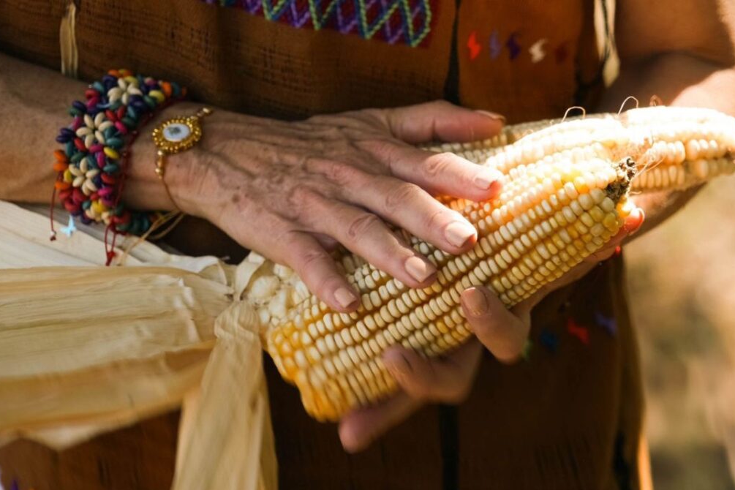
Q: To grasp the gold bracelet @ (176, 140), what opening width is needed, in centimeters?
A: 1.9
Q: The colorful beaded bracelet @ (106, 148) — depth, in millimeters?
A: 595
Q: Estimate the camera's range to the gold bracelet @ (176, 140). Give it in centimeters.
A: 60.3
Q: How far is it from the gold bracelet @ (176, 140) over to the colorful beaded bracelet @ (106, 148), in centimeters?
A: 3.1
